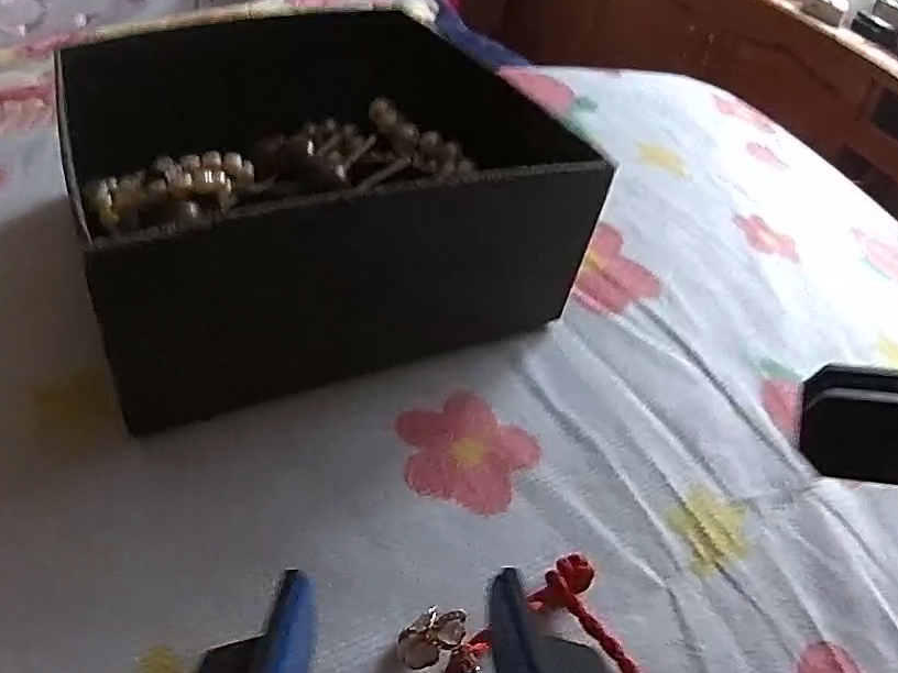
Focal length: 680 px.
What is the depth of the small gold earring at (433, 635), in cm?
13.6
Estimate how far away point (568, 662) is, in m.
0.092
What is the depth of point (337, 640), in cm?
13.0
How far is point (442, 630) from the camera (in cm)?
12.9
